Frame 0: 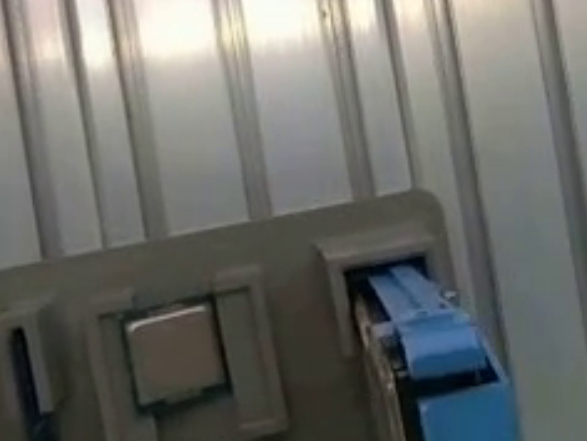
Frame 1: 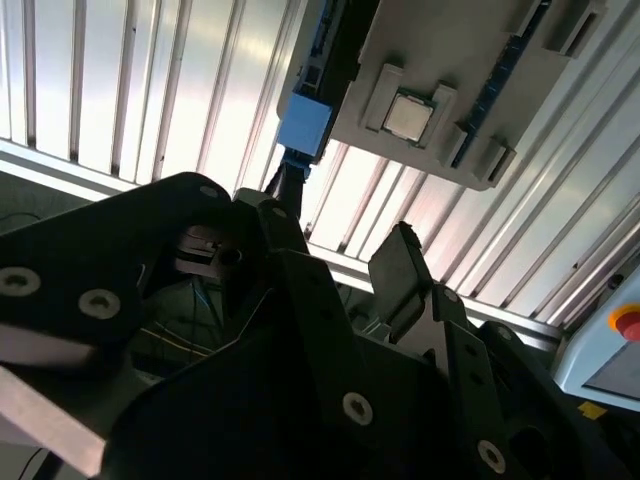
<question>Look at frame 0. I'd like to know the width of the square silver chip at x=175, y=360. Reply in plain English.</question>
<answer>Just about 3.1 cm.</answer>
